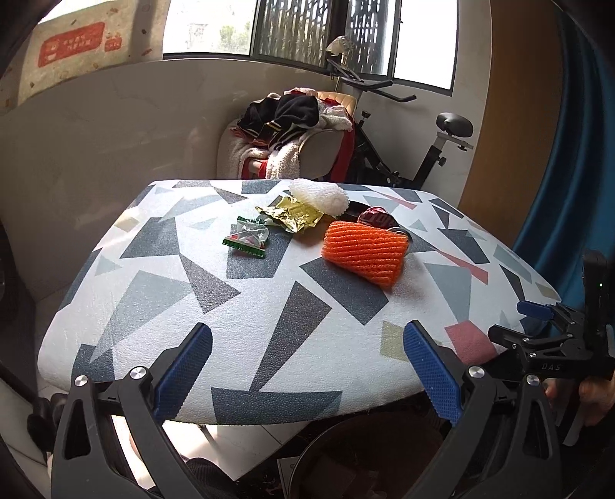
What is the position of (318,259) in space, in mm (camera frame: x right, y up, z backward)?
(19, -6, -357)

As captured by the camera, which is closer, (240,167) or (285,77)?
(240,167)

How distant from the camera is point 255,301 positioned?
0.277 meters

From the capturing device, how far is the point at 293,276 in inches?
12.58

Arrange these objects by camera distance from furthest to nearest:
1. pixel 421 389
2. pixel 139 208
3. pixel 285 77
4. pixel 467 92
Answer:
pixel 285 77 > pixel 467 92 > pixel 139 208 > pixel 421 389

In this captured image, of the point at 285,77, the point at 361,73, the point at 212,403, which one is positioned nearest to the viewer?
the point at 212,403

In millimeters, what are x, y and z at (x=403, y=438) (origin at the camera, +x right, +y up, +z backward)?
(168, -318, -291)

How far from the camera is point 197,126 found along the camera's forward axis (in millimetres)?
1014

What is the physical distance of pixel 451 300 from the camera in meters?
0.305

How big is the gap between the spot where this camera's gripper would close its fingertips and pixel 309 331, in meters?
0.128

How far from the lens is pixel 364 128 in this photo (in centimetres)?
148.3

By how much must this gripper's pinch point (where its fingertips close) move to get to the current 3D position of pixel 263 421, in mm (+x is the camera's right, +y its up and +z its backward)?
(-37, -112, -39)

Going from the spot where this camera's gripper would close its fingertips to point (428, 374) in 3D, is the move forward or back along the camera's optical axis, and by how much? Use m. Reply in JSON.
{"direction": "back", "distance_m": 0.048}

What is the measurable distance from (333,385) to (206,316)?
0.512ft

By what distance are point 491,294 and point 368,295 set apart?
0.247 metres

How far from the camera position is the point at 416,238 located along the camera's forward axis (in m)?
0.449

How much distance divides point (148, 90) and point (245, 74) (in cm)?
55.1

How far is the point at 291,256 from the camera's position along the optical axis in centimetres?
35.8

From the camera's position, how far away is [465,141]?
919 millimetres

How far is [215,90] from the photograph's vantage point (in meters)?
0.959

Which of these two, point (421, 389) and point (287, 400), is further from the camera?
point (421, 389)

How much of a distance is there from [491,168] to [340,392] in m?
0.884

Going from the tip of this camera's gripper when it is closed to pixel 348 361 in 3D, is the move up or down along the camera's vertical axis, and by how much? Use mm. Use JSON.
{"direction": "down", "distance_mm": 73}

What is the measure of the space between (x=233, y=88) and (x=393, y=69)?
1.164m

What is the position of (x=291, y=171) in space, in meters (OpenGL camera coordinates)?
(-0.056, 0.334, -0.904)

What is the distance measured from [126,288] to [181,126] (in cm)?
105.7

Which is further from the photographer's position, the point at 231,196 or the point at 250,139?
the point at 250,139
